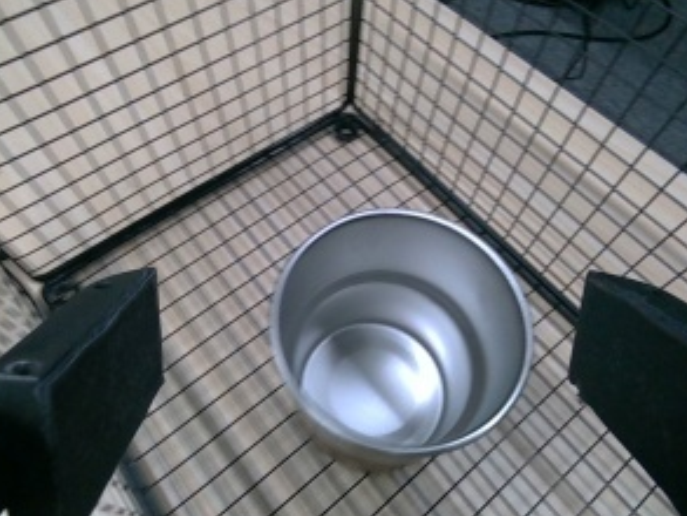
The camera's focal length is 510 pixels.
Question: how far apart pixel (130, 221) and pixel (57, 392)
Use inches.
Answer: approx. 9.2 in

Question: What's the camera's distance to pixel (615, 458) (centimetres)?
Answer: approx. 22.6 cm

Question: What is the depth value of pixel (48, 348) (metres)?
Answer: approx. 0.062 m

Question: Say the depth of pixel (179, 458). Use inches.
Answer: approx. 8.5 in

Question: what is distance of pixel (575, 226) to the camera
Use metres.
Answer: approx. 0.284 m

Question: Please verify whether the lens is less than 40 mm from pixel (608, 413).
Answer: no

